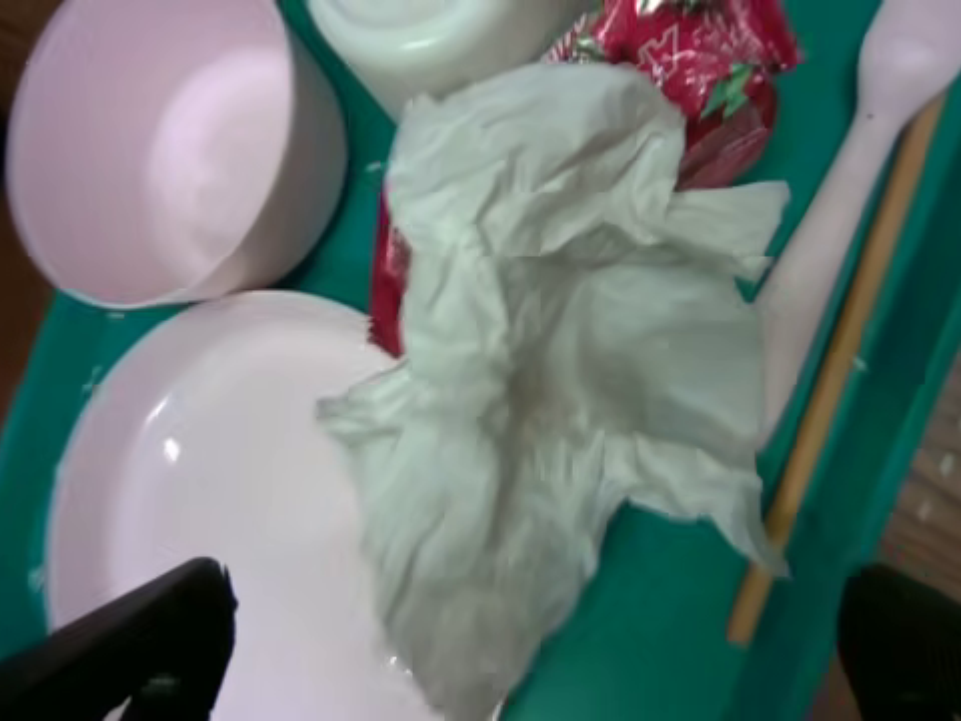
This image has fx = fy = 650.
(1) How distant is the plate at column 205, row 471 from the gripper fingertips?
Solution: The separation between the fingertips and the plate measures 194 mm.
